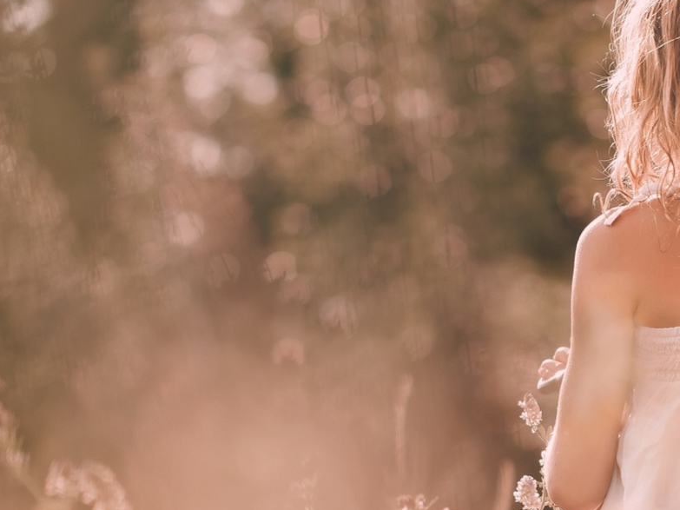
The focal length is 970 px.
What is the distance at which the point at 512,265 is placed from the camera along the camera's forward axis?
9.79 meters

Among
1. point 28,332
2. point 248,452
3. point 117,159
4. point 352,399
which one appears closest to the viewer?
point 248,452

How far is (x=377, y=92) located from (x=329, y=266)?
7.38ft

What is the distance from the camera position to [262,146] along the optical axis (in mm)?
17213

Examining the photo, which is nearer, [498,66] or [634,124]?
[634,124]

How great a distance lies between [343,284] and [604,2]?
13.6ft

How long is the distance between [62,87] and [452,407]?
21.7ft

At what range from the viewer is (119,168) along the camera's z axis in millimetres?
11850

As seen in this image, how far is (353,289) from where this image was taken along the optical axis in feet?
34.4

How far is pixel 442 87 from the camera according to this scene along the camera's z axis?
11051mm

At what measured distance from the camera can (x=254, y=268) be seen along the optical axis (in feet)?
45.5

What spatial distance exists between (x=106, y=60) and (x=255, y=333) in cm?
419

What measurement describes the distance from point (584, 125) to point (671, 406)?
28.4 feet

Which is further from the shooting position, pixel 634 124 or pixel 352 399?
pixel 352 399

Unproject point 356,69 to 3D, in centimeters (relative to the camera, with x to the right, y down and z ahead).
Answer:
(22, -219, 1166)

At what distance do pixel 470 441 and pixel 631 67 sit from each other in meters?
7.46

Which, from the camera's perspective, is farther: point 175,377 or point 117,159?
point 117,159

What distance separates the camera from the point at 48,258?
10.2m

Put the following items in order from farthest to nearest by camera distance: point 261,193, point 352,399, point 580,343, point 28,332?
point 261,193 > point 28,332 > point 352,399 > point 580,343

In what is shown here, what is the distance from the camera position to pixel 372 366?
29.8ft

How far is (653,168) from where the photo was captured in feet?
5.61

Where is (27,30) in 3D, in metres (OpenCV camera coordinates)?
(-3.61, -2.62, 12.15)

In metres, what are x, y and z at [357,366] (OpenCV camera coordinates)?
(0.17, 1.03, 9.00)
